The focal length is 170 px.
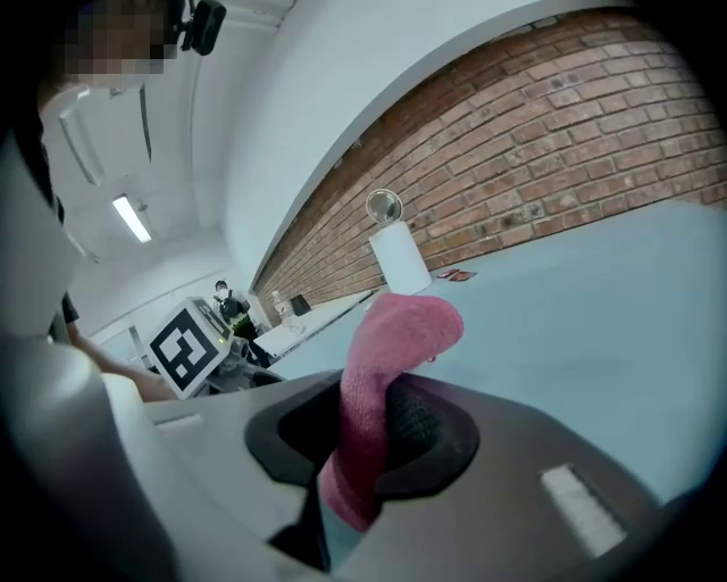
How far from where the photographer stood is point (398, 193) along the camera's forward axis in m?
0.660

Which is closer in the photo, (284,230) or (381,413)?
(381,413)

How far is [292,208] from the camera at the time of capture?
39.38 inches

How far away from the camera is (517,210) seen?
0.410 metres

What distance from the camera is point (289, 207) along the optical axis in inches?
38.24

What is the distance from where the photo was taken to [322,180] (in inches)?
33.25

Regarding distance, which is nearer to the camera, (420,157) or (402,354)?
(402,354)

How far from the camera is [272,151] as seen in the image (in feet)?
2.889

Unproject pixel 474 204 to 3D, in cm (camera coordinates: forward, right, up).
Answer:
(49.3, 36.6, 27.7)

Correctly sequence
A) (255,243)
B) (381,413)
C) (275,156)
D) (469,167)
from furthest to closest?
(255,243) → (275,156) → (469,167) → (381,413)

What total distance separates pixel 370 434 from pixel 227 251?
14.190 feet

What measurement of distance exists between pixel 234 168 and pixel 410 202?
2.117 m

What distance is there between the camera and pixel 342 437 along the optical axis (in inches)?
3.00

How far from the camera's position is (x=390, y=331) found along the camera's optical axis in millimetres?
89

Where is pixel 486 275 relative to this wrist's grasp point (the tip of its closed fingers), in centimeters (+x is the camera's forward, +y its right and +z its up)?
(25.5, 29.6, 7.7)

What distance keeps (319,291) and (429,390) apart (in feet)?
4.500

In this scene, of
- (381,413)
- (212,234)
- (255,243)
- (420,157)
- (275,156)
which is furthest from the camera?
(212,234)

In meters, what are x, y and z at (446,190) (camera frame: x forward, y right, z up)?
(0.533, 0.288, 0.340)

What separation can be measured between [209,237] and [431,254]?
14.123ft

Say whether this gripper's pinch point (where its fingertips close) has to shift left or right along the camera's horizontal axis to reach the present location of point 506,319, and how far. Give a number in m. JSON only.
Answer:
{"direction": "right", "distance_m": 0.196}

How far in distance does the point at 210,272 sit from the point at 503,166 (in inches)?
170.04

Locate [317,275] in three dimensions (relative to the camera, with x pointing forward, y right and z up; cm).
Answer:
(130.3, -38.0, 7.9)

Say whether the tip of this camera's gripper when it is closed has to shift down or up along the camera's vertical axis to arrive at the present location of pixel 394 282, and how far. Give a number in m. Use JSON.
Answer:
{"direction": "up", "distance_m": 0.063}

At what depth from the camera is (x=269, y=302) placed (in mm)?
2686

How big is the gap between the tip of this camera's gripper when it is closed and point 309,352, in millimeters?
365

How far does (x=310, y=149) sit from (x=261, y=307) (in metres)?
3.462

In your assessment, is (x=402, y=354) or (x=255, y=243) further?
(x=255, y=243)
